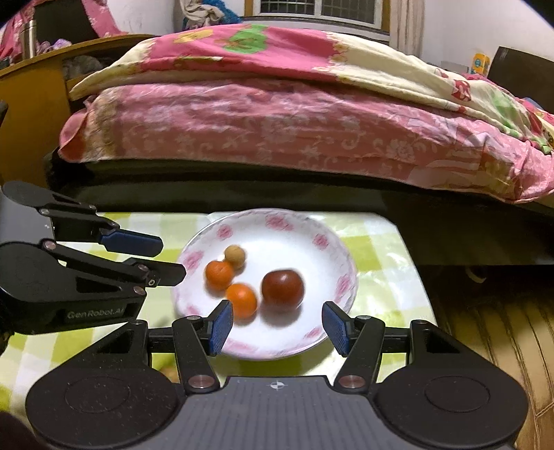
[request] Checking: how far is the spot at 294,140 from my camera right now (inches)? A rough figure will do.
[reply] 12 inches.
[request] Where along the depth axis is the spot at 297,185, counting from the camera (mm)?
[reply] 327 millimetres.
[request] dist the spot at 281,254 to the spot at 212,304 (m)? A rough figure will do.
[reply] 0.10 metres.
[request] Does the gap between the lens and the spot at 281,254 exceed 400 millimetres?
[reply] Nope.
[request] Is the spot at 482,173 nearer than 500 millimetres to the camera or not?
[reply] Yep.
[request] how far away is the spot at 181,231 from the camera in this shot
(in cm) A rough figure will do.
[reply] 32 centimetres.
